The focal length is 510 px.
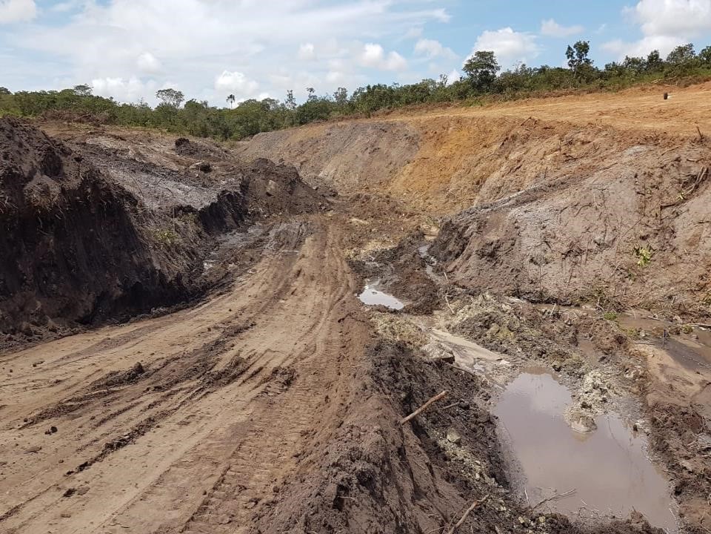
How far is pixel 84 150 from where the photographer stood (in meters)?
19.5

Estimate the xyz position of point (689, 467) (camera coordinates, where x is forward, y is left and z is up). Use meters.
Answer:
(6.87, -4.53, -2.72)

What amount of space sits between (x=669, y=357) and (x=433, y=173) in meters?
17.8

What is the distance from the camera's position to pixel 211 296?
12.8m

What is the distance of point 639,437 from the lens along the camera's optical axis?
7.79m

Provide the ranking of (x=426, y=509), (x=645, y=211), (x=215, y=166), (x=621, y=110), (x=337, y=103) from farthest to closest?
(x=337, y=103) → (x=215, y=166) → (x=621, y=110) → (x=645, y=211) → (x=426, y=509)

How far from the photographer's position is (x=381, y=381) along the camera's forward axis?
25.0 feet

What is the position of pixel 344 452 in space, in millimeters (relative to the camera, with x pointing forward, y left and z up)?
(5488, 116, -2002)

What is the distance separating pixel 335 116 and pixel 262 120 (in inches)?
448

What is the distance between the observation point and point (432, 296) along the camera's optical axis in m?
13.1

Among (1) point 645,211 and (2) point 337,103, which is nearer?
(1) point 645,211

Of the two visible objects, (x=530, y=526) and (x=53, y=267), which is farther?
(x=53, y=267)

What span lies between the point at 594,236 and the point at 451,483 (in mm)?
8646

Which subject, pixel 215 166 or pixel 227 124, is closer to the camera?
pixel 215 166

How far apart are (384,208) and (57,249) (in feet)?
50.1

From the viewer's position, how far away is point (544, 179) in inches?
653

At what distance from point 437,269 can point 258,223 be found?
8971mm

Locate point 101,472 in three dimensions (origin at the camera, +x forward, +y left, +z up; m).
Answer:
(5.96, 3.00, -2.42)

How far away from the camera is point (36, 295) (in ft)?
32.2

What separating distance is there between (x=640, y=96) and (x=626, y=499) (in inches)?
887

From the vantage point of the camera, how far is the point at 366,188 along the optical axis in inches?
1139

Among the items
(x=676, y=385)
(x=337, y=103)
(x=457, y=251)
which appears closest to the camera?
(x=676, y=385)

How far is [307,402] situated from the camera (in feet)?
26.1
